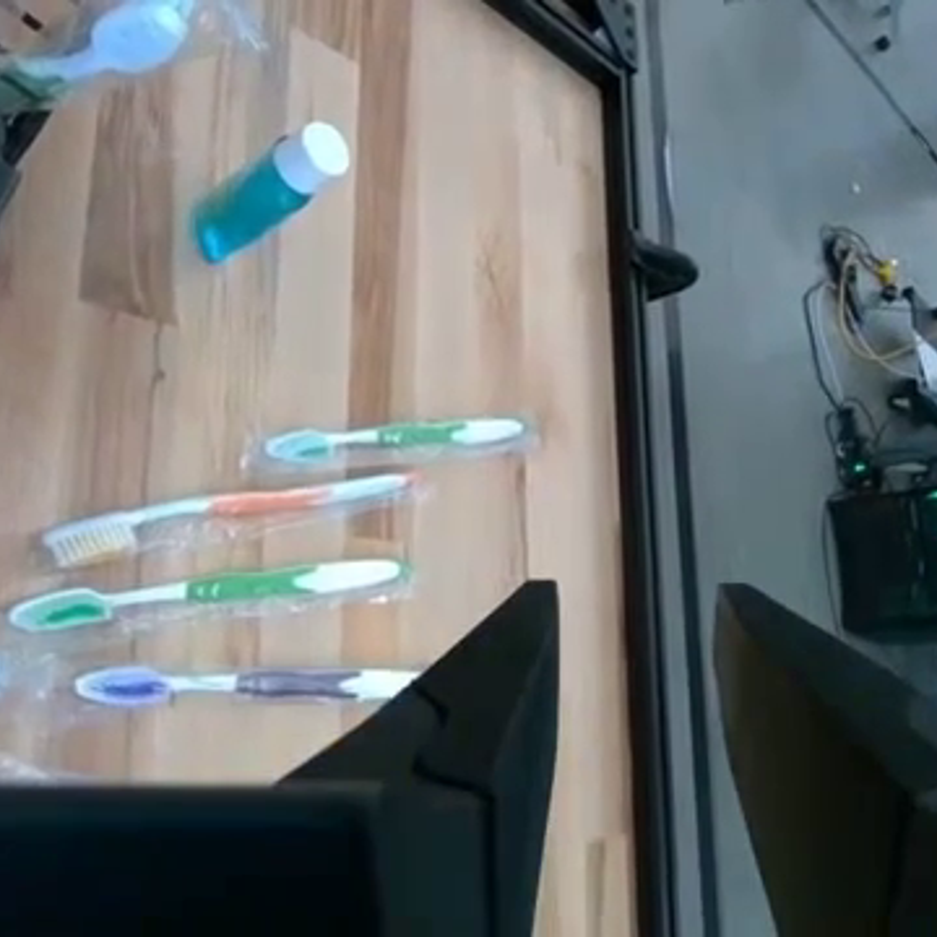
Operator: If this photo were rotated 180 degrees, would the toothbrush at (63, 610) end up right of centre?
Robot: yes
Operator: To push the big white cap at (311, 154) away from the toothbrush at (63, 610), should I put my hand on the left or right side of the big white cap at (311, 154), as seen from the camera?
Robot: left
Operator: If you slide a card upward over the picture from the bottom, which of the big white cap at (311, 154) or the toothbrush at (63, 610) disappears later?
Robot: the big white cap
